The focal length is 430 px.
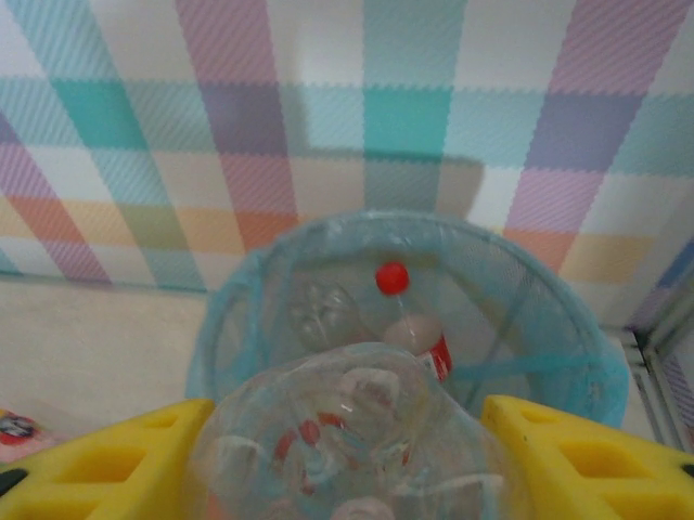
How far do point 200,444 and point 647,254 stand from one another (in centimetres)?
61.0

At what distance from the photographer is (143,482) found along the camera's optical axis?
60 millimetres

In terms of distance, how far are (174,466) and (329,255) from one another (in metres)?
0.31

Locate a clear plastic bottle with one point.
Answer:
[347,455]

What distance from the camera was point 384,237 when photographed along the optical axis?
397 mm

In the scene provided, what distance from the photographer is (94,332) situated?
64.4 centimetres

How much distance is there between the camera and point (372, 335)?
43.5cm

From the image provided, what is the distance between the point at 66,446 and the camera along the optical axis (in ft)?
0.23

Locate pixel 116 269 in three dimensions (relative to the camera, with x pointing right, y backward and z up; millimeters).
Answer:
(-375, -706, -13)

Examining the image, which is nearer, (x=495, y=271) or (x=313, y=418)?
(x=313, y=418)

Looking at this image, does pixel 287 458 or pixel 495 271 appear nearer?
pixel 287 458

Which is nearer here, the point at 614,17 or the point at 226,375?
the point at 226,375

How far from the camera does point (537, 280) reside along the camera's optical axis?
34.0 cm

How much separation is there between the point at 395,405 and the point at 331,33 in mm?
390

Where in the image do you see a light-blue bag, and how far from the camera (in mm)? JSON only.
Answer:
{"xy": [233, 314], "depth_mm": 304}

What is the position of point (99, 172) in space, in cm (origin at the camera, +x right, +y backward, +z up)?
(-31.9, -55.6, 11.7)

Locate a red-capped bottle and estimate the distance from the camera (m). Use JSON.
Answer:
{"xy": [418, 338], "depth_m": 0.428}

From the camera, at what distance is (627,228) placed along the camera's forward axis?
503mm

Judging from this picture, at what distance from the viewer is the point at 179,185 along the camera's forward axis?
554 mm

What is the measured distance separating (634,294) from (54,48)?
30.02 inches
